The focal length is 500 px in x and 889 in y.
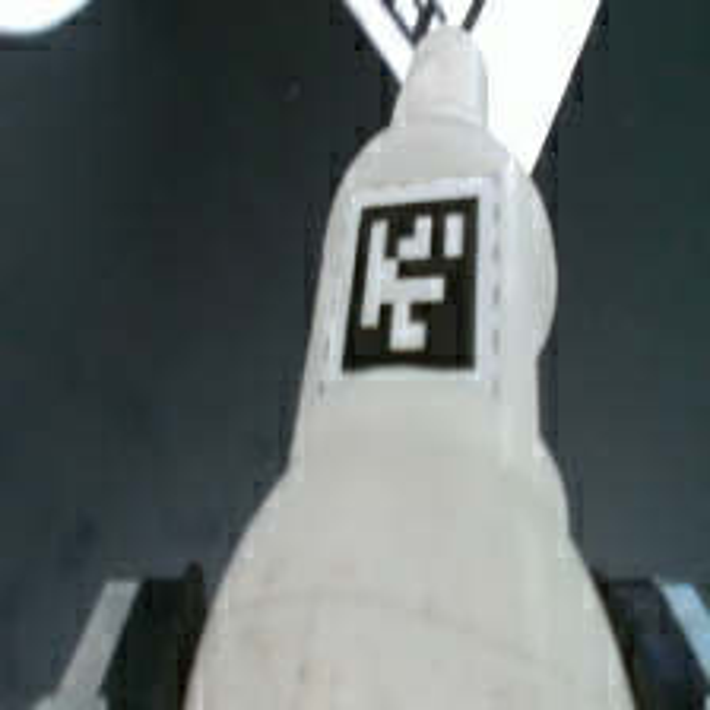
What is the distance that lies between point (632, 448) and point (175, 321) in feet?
0.73

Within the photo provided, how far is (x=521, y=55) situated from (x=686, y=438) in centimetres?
14.4

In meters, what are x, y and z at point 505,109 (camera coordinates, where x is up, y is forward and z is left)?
(0.071, 0.263, -0.076)

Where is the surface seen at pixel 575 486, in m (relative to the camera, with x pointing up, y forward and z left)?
(-0.038, 0.245, -0.105)

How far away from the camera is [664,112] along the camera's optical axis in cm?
28.9

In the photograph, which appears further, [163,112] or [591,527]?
[591,527]

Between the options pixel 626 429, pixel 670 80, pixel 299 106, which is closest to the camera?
pixel 299 106

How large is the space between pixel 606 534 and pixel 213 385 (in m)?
0.19

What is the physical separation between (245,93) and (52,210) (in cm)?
8.4

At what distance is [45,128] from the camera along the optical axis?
0.679 ft

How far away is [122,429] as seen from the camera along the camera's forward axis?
19.9cm

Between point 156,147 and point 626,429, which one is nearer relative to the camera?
point 156,147

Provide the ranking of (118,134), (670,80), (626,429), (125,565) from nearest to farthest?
(125,565) < (118,134) < (626,429) < (670,80)

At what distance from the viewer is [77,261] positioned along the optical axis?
0.20 m

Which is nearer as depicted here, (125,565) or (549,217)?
(125,565)

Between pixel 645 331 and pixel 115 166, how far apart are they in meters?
0.26

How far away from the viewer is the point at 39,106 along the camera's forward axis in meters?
0.21

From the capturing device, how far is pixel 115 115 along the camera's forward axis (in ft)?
0.70

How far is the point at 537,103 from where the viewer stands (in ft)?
0.88

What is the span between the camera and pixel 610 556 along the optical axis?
9.64 inches

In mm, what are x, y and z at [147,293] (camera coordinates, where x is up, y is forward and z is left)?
(13, 208, 88)

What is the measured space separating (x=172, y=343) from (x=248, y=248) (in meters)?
0.04

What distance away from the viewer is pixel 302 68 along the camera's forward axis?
0.782 feet
